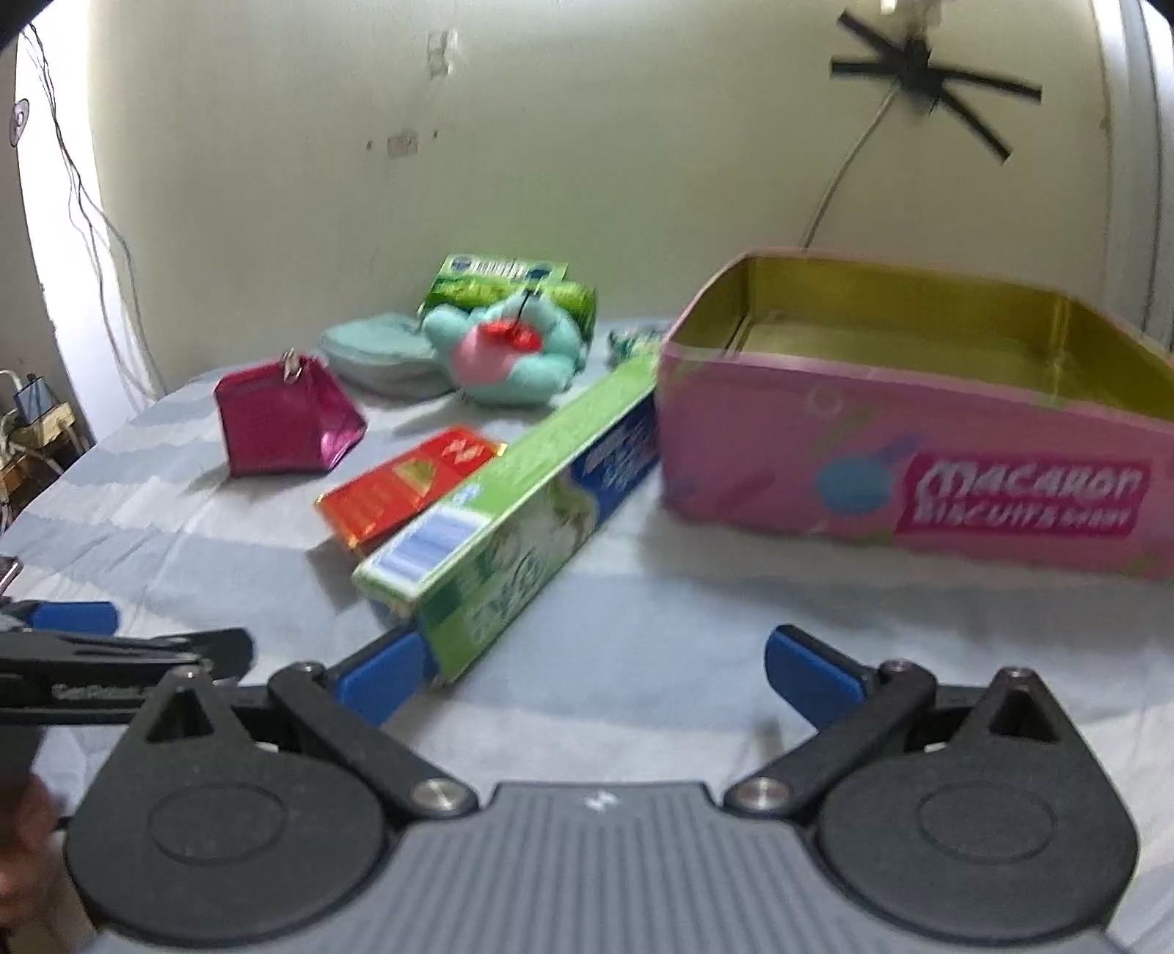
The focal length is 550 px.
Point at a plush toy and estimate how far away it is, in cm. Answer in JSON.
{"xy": [508, 352], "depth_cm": 31.8}
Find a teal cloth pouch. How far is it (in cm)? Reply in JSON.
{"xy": [381, 352], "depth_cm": 38.2}
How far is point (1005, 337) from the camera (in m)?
0.358
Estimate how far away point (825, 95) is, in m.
0.345
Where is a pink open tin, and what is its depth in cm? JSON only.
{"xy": [908, 455], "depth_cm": 17.1}
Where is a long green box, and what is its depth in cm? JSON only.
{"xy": [513, 508], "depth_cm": 18.3}
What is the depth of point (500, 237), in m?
0.477
